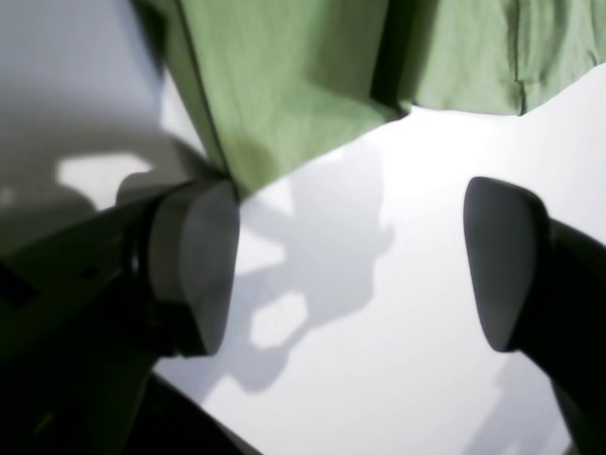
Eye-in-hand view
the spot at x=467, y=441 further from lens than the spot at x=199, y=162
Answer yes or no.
Yes.

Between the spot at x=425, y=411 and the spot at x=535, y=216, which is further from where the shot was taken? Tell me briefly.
I think the spot at x=425, y=411.

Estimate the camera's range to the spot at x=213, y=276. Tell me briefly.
92 millimetres or so.

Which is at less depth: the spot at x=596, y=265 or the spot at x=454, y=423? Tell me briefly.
The spot at x=596, y=265 is closer.

